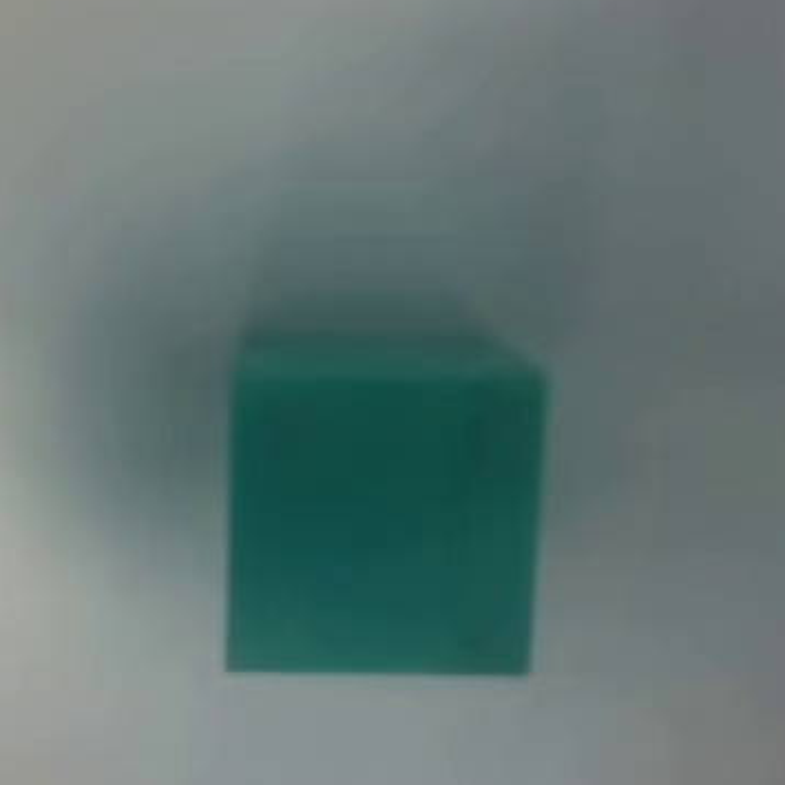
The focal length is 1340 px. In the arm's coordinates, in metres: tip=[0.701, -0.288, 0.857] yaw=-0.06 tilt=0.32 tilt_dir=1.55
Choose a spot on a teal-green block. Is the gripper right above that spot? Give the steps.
Teal-green block: at (385, 505)
Going straight down, the gripper lands at: (287, 534)
Gap right in the picture ≈ 0.012 m
Gap up in the picture ≈ 0.011 m
Picture right, in the arm's axes = (cos(yaw), sin(yaw)) = (cos(-0.06), sin(-0.06)) = (0.998, -0.060)
Picture up, in the arm's axes = (-sin(yaw), cos(yaw)) = (0.060, 0.998)
Move = gap right × picture right + gap up × picture up = 0.012 × (0.998, -0.060) + 0.011 × (0.060, 0.998) = (0.013, 0.010) m
Target = tip + move = (0.701, -0.288) + (0.013, 0.010) = (0.714, -0.278) m
Length of the move = √(0.013² + 0.010²) = 0.016 m
Lined up (within 0.02 m)? 0.016 < 0.02, so yes
